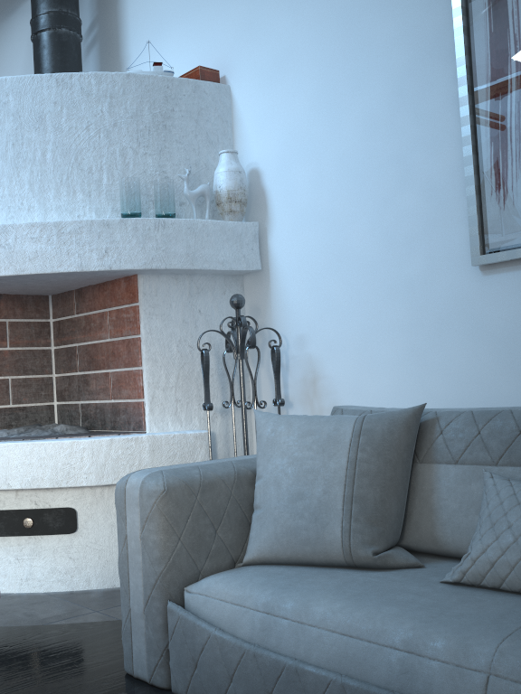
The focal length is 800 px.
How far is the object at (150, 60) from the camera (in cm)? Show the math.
Endpoints: (126, 68), (173, 68)
True size ≈ 22.7 cm
Size in the image = 173 − 126 = 47 px
Distance = focal length × true size ÷ size in the image = 800 × 22.7 ÷ 47 = 386.4 cm
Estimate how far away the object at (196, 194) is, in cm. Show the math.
Endpoints: (187, 168), (208, 219)
True size ≈ 24.9 cm
Size in the image = √((208 − 187)² + (219 − 168)²) = 55 px
Distance = focal length × true size ÷ size in the image = 800 × 24.9 ÷ 55 = 362.2 cm
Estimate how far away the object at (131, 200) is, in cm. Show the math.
Endpoints: (129, 177), (131, 217)
True size ≈ 17.5 cm
Size in the image = √((131 − 129)² + (217 − 177)²) = 40 px
Distance = focal length × true size ÷ size in the image = 800 × 17.5 ÷ 40 = 350.0 cm
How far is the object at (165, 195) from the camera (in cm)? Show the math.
Endpoints: (165, 178), (166, 217)
True size ≈ 17.8 cm
Size in the image = √((166 − 165)² + (217 − 178)²) = 39 px
Distance = focal length × true size ÷ size in the image = 800 × 17.8 ÷ 39 = 365.1 cm
